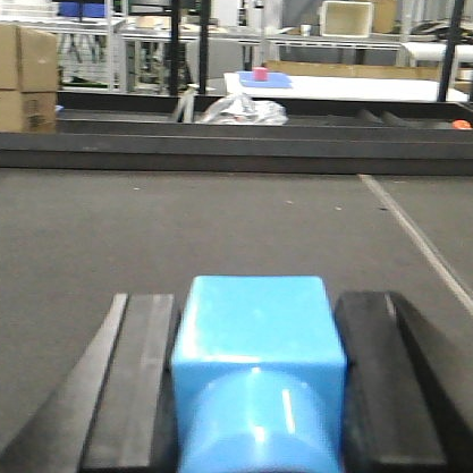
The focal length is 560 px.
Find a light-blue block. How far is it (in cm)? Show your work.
Pixel: (259, 359)
Opposite edges: (172, 374), (344, 374)
Size in pixels = 344 - 172 = 172 px
Physical size ≈ 2.7 cm
Depth = focal length * physical size / size in pixels = 560 * 2.7 / 172 = 8.8 cm
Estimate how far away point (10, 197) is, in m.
1.005
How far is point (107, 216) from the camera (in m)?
0.953
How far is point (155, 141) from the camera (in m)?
1.133
